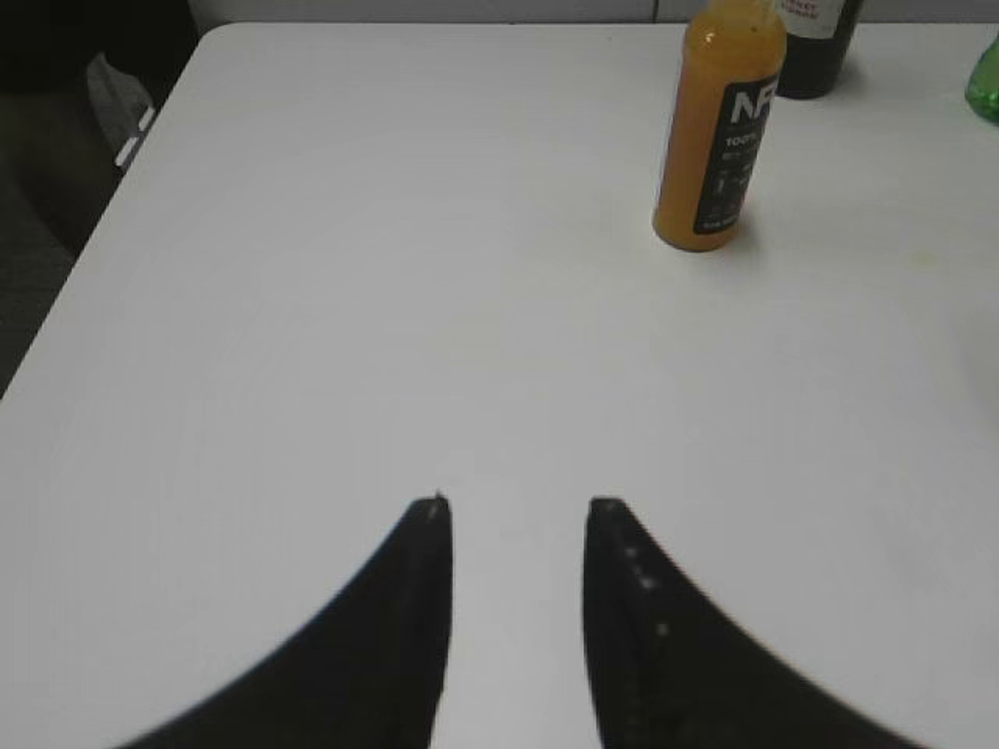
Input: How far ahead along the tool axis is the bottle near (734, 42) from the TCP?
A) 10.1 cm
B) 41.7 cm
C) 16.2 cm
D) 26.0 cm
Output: D)
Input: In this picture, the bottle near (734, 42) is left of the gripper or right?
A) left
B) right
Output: B)
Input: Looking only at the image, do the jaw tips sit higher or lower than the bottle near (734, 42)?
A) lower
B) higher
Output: A)
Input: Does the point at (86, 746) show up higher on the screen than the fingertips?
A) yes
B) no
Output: B)
